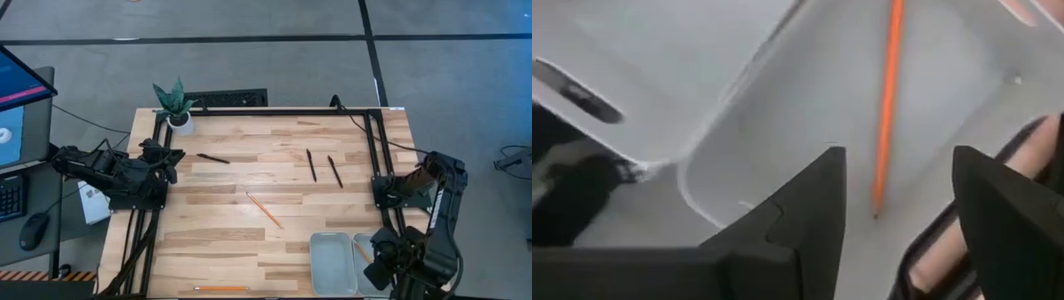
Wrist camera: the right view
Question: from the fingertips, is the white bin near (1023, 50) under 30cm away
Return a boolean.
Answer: true

